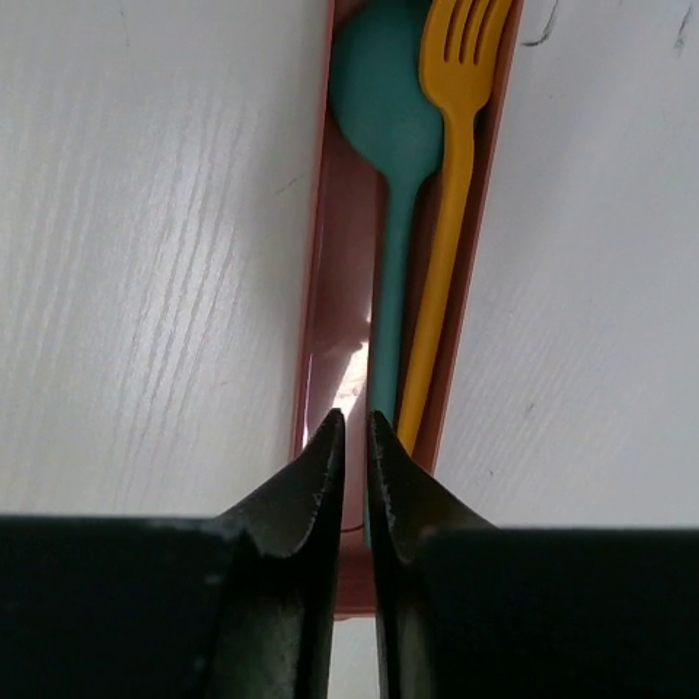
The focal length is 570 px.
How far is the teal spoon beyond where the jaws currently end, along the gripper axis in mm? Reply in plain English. The along-axis distance from the fingertips to the teal spoon works out to 57 mm.
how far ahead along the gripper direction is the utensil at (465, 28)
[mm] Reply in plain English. Along the gripper's pointing direction, the utensil at (465, 28) lies ahead of the fingertips by 67 mm.
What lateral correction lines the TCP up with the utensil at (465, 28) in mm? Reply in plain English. The arm's lateral step to align the jaws with the utensil at (465, 28) is 27 mm right.
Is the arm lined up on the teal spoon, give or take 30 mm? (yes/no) No.
